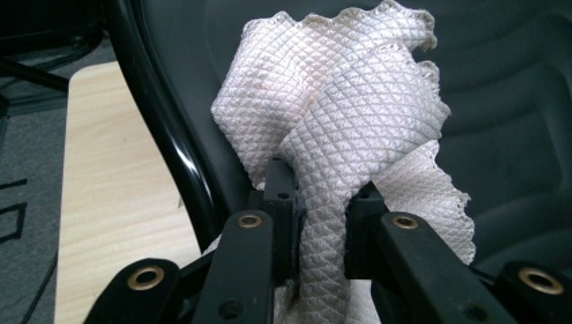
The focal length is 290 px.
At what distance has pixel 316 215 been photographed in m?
0.084

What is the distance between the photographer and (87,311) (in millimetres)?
236

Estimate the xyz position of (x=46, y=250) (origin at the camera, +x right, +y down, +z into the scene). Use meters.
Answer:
(-0.710, 0.262, 0.861)

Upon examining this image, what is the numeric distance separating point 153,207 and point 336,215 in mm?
247

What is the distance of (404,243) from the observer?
6.5 centimetres

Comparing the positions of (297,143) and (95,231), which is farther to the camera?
(95,231)

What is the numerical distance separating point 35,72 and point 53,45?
0.292 meters

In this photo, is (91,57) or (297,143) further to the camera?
(91,57)

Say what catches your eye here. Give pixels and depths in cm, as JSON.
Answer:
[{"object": "cloth", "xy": [351, 115], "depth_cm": 8.4}]

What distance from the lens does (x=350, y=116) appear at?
0.277 feet

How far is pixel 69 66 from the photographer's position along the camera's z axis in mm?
1238

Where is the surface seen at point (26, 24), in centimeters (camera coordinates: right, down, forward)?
(-102.1, -54.1, 114.7)

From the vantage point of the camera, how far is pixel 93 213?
0.276 metres

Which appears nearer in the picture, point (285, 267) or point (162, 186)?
point (285, 267)

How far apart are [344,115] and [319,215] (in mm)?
30

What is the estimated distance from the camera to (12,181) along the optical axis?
969mm

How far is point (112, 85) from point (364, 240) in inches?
15.07

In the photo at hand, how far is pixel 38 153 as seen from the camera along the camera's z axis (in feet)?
3.361
